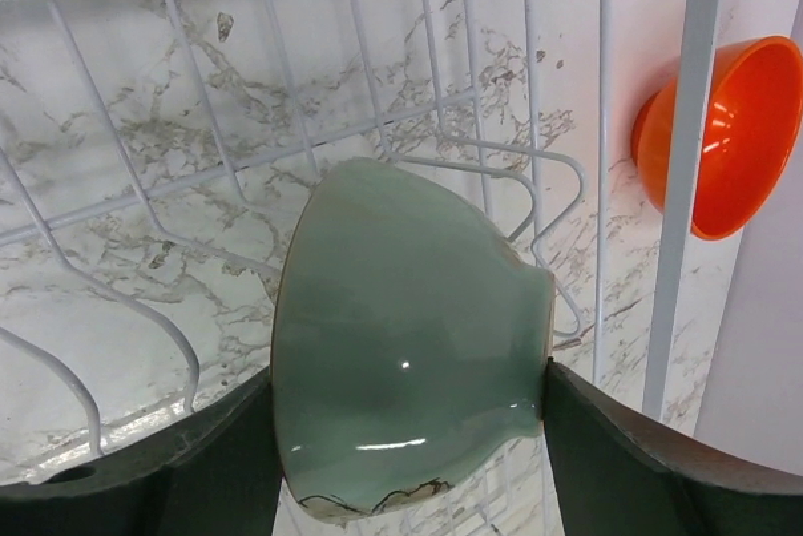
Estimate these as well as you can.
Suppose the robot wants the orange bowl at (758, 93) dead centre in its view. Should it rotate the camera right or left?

right

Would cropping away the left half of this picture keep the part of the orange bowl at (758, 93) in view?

yes

